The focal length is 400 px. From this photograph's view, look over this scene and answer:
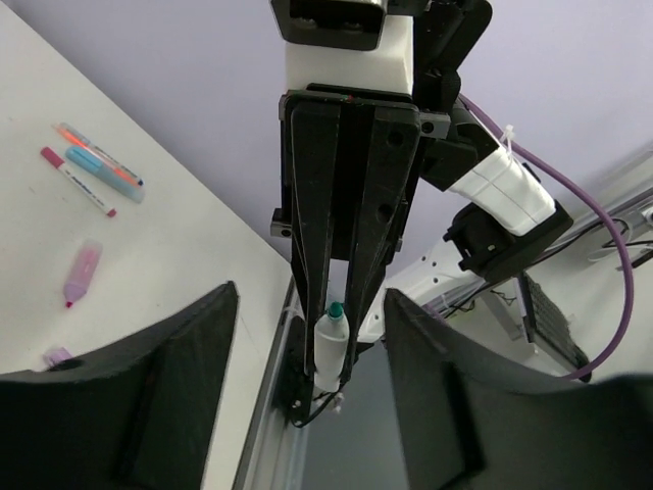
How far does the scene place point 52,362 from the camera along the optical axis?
1.300 ft

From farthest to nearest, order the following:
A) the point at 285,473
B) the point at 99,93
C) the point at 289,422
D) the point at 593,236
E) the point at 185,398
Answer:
the point at 593,236 > the point at 99,93 > the point at 289,422 > the point at 285,473 > the point at 185,398

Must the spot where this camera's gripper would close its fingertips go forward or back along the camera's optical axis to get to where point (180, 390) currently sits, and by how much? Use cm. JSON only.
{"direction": "back", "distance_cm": 5.8}

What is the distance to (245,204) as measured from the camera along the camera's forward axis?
852mm

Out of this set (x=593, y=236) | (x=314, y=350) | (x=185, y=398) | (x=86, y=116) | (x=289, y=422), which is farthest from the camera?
(x=593, y=236)

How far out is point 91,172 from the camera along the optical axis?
0.583 meters

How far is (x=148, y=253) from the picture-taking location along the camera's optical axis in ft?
1.903

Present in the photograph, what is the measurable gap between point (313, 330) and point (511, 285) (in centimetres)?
82.3

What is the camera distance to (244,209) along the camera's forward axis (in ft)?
2.819

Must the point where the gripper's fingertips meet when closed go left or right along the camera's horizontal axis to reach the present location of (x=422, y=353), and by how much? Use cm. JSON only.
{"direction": "right", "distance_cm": 2.8}

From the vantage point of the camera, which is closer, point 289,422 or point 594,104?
point 289,422

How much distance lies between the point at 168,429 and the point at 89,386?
0.107ft

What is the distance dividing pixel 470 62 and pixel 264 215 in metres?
0.494

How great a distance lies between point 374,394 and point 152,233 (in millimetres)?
540

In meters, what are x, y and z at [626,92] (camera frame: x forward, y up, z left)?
(0.714, 0.280, -0.545)

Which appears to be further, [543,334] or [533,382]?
[543,334]

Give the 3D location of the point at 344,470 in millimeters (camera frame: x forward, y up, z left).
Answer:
(634, -355, -31)

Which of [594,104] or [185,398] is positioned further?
[594,104]

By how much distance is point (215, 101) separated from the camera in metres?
0.750

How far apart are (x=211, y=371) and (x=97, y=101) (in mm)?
736

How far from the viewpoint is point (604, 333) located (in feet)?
3.524

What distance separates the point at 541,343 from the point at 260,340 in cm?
50.5

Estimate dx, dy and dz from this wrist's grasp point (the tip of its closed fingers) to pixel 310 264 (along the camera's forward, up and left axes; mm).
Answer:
(36, 10, 1)

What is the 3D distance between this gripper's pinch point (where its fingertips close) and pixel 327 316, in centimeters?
3.1

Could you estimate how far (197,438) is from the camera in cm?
10.5

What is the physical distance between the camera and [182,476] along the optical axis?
94 mm

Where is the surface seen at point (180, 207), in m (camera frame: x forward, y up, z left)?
(0.694, 0.070, 0.252)
